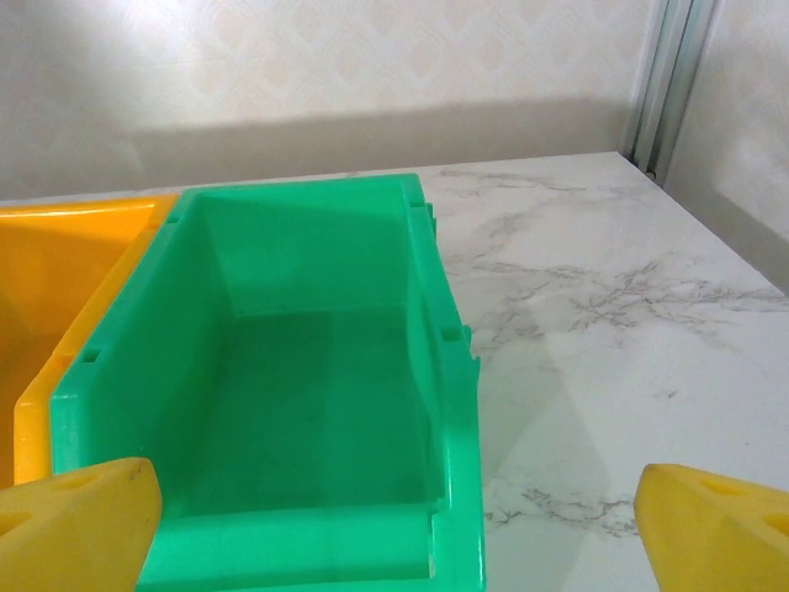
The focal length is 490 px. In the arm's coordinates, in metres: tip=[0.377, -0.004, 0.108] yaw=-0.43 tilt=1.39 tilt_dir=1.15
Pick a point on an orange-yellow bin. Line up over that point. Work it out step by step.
Orange-yellow bin: pixel (62, 297)
Going straight down, the gripper lands: below the picture
Gap right in the picture ≈ -0.189 m
Gap up in the picture ≈ 0.162 m
Picture right, in the arm's axes = (cos(yaw), sin(yaw)) = (cos(-0.43), sin(-0.43)) = (0.909, -0.417)
Picture up, in the arm's axes = (-sin(yaw), cos(yaw)) = (0.417, 0.909)
Move = gap right × picture right + gap up × picture up = -0.189 × (0.909, -0.417) + 0.162 × (0.417, 0.909) = (-0.104, 0.226) m
Target = tip + move = (0.377, -0.004) + (-0.104, 0.226) = (0.273, 0.222) m
Distance to move = √((-0.104)² + 0.226²) = 0.249 m
Lined up to begin with (within 0.02 m)? 0.249 ≥ 0.02, so no
